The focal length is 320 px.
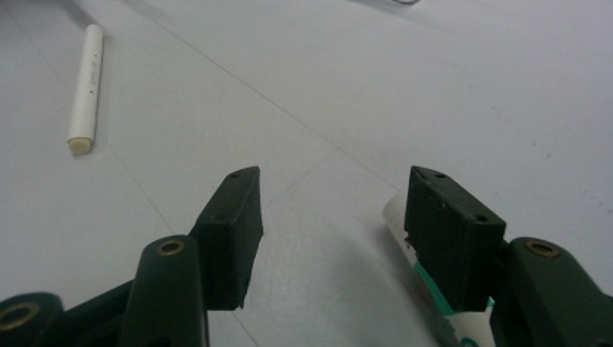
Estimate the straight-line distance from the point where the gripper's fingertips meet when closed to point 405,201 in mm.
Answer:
26

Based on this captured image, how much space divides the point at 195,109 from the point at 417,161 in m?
0.140

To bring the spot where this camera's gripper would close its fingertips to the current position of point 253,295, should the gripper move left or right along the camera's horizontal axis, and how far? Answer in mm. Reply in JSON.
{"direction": "left", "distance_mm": 30}

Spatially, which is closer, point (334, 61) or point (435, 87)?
point (435, 87)

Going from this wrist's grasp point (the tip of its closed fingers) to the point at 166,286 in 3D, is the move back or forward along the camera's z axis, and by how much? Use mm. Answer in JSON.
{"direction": "back", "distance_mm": 56}

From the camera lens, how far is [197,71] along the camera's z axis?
0.754 ft

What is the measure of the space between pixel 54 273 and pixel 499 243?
173 millimetres

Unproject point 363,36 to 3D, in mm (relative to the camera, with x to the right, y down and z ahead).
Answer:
(45, -106, 244)

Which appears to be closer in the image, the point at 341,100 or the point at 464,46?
the point at 341,100

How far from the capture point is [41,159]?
0.184 m

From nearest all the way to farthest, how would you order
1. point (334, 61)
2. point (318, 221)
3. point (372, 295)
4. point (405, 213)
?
point (405, 213) < point (372, 295) < point (318, 221) < point (334, 61)

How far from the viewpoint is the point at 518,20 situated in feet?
0.803

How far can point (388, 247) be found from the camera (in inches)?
5.41

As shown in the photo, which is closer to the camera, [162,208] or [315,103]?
[162,208]

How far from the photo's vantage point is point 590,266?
0.127 metres

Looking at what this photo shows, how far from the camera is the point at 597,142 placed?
0.165 meters

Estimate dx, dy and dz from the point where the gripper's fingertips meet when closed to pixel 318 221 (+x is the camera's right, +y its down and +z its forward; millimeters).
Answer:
(-3, 16, 35)

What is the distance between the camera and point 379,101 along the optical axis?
19.6 cm

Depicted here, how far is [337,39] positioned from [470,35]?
0.100 metres

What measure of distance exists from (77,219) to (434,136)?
19.3cm

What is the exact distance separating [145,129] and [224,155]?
6.0 cm

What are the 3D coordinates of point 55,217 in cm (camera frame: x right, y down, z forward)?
(-12.7, 2.3, 15.8)

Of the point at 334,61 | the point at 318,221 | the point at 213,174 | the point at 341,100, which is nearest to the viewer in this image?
the point at 318,221

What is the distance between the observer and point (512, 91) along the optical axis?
0.638 ft

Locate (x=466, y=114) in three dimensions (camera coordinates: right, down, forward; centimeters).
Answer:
(9.4, -3.4, 18.4)

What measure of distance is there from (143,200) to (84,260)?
0.037m

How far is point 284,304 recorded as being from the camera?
126 millimetres
